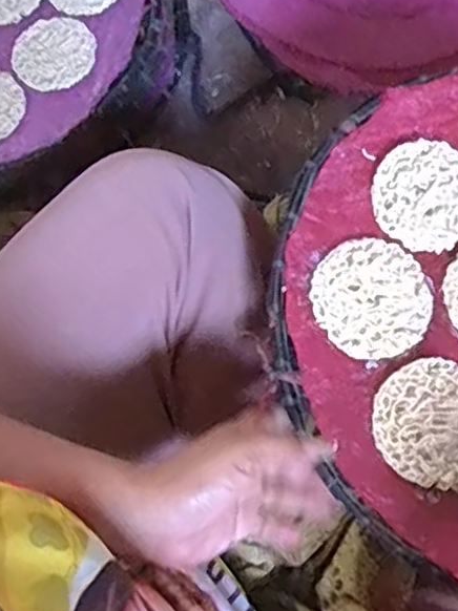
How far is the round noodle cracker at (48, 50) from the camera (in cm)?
64.9
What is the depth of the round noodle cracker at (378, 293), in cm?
45.0
